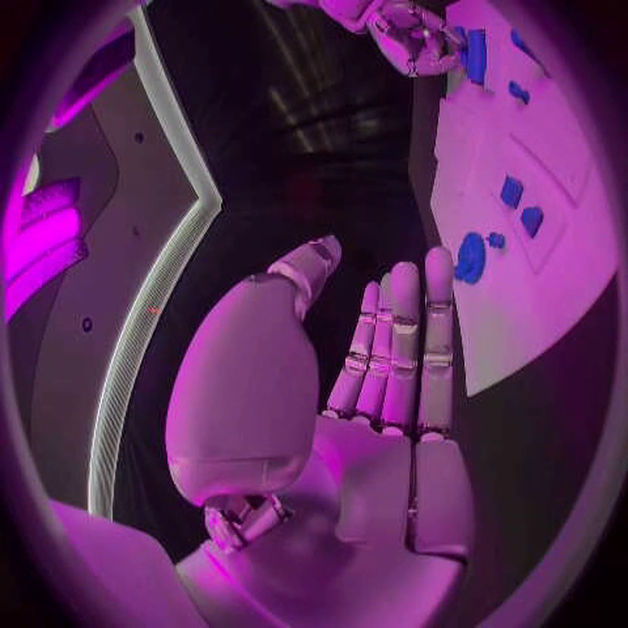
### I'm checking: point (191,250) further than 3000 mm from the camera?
No

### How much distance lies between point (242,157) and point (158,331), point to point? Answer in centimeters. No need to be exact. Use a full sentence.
As the crow flies, point (242,157) to point (158,331) is 134 cm.

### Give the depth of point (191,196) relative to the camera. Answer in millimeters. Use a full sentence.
Point (191,196) has a depth from the camera of 1253 mm.

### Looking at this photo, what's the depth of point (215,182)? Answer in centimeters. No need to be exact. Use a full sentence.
Point (215,182) sits 142 cm from the camera.

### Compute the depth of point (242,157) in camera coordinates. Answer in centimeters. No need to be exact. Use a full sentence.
From the lens, point (242,157) is about 121 cm away.

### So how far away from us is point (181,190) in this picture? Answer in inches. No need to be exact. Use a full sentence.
Point (181,190) sits 46 in from the camera.

